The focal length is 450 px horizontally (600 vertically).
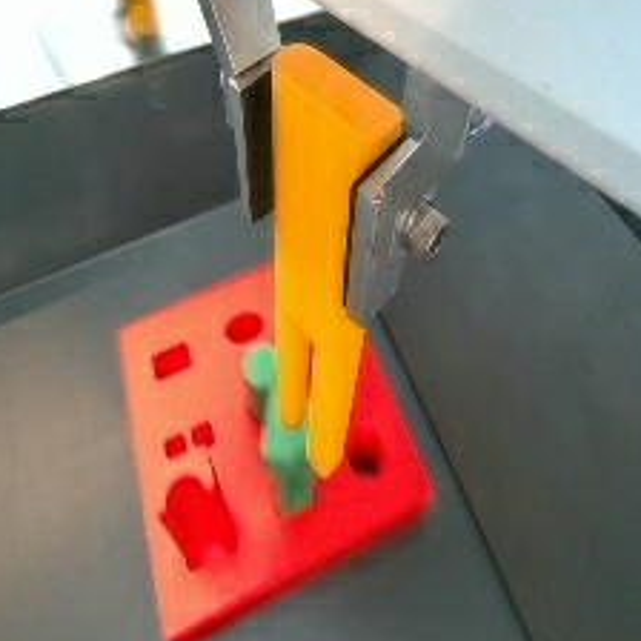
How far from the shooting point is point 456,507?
1.379 ft

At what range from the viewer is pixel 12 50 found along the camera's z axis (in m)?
0.472

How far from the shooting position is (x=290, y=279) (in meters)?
0.166

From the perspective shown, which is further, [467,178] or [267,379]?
[467,178]

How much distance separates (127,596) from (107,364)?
189 millimetres

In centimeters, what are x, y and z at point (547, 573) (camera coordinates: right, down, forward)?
(18.2, 15.3, 36.4)

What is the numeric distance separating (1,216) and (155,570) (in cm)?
35.2

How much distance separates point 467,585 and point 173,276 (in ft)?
1.313

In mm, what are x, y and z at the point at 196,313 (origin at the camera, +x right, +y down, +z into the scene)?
(-127, -6, 449)

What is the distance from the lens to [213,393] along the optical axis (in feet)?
1.346

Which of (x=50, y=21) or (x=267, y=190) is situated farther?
(x=50, y=21)

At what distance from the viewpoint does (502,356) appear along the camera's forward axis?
0.409m

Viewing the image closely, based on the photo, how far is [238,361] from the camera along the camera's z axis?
0.425 m

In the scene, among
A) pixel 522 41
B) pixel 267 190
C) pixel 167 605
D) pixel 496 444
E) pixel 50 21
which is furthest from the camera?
pixel 50 21

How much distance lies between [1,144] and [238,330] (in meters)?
0.286

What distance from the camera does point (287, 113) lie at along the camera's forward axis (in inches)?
4.93

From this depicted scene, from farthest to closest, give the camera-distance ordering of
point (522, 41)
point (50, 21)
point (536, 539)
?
point (50, 21), point (536, 539), point (522, 41)

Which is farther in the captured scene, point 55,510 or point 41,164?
point 41,164

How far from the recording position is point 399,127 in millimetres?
111

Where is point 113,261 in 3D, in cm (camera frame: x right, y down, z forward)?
(-25.9, -5.5, 54.2)

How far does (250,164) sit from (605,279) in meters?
0.330

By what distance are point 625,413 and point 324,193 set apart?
320mm

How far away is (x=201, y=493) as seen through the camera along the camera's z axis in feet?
0.931
